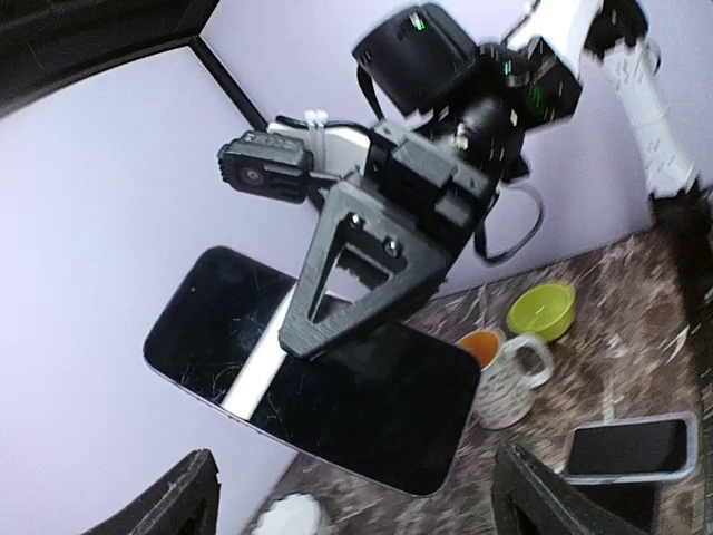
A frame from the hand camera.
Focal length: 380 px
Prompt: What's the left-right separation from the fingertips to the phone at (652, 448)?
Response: Right: 0.316 meters.

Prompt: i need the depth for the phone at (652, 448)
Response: 0.280 meters.

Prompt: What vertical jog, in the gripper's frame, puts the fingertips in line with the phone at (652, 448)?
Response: Down: 0.199 meters.

